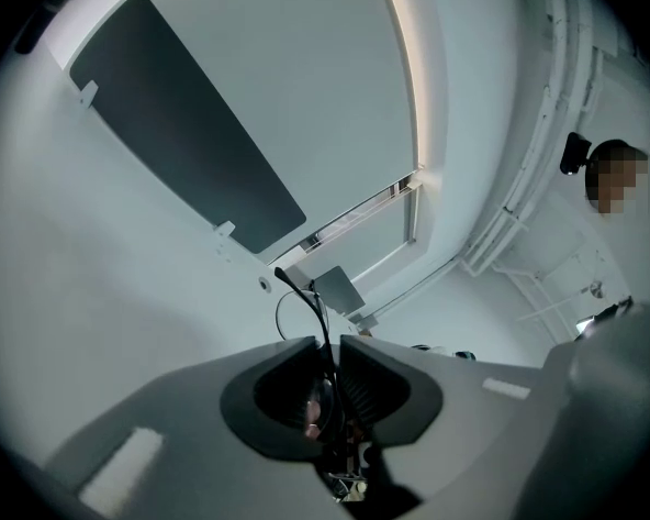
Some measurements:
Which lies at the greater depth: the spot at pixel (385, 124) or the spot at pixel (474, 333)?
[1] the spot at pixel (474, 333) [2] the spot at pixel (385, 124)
[1] the spot at pixel (474, 333)

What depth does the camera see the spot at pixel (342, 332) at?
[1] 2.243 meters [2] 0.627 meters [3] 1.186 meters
[3] 1.186 meters

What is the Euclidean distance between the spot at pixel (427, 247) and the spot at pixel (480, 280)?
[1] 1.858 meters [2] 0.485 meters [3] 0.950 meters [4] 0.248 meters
[1] 1.858 meters

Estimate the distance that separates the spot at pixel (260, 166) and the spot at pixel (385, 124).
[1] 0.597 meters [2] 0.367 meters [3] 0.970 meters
[1] 0.597 meters

